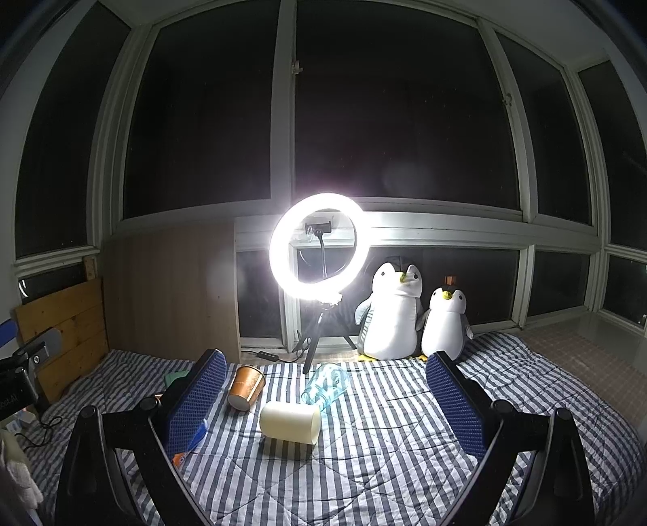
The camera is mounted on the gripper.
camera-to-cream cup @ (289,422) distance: 35.9cm
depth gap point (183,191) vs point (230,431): 26.4cm
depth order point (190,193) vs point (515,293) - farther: point (515,293)
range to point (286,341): 73.7cm
